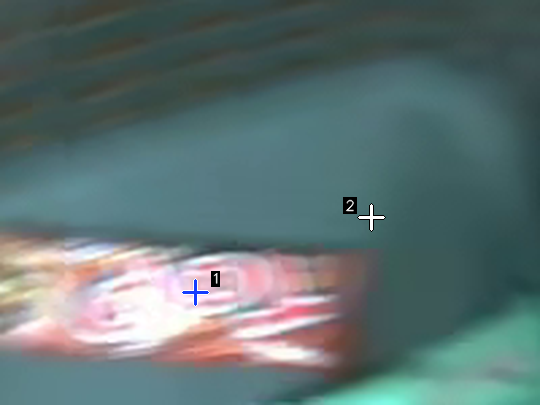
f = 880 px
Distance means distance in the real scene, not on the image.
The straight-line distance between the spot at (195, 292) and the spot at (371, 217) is 8.2 centimetres.
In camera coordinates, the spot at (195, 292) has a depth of 35.6 centimetres.
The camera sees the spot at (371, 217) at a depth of 37.8 centimetres.
